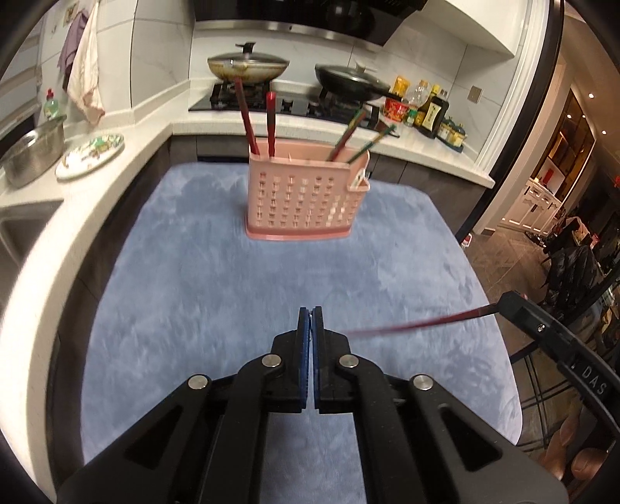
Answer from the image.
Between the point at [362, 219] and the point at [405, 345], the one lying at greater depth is the point at [362, 219].
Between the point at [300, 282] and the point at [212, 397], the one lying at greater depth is the point at [300, 282].
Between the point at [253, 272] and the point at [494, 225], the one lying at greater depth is the point at [494, 225].
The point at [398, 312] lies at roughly 13.4 inches from the camera.
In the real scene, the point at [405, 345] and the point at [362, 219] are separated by 10.3 inches, point to point.
